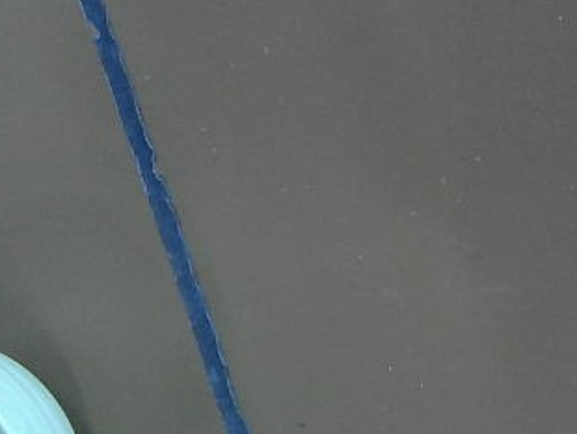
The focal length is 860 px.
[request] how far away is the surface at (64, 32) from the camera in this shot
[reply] 34.4 cm
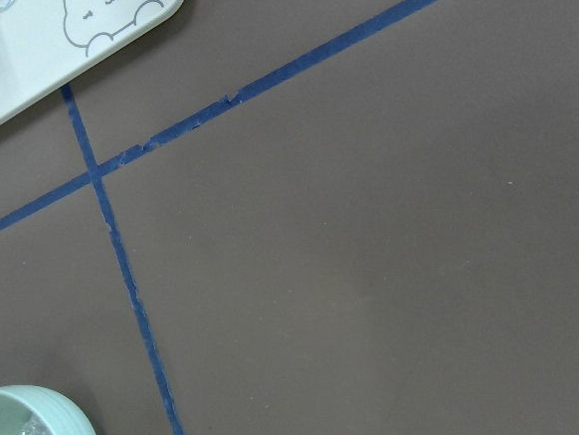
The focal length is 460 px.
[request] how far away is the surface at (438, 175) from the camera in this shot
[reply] 28.3 cm
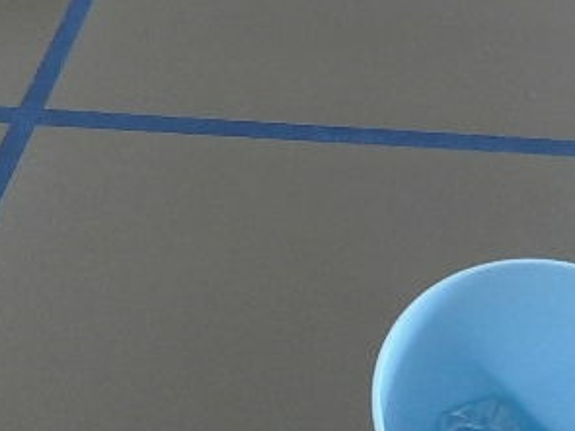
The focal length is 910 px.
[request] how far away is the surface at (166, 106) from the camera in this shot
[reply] 38.2 cm
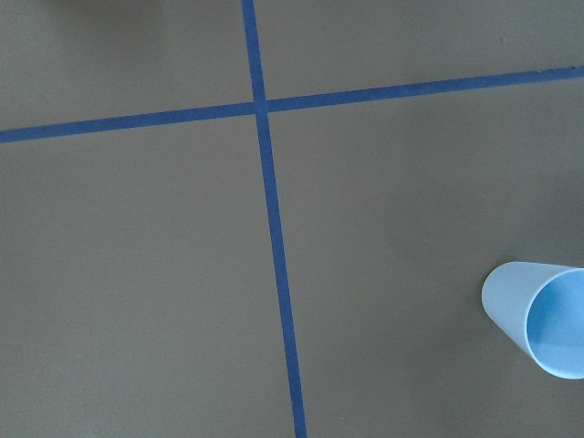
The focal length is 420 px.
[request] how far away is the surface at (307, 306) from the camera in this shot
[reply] 36.1 cm
